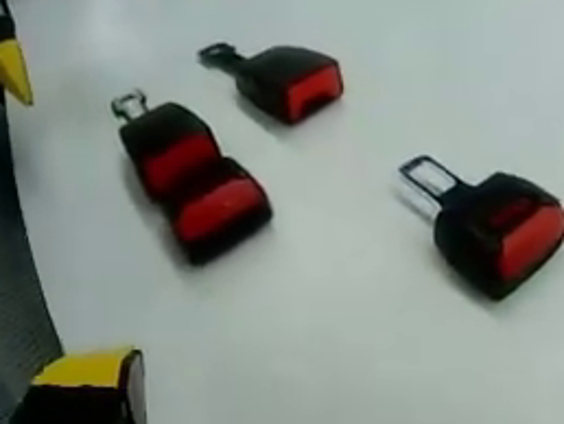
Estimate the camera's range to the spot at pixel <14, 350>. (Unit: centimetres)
22.6 cm
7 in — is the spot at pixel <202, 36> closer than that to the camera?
No
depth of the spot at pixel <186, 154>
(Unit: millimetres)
269 mm
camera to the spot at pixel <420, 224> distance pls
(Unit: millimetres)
241 mm
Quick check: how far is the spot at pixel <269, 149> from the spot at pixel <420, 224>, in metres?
0.116 m
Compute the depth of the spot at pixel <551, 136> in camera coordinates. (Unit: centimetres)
27.2 cm
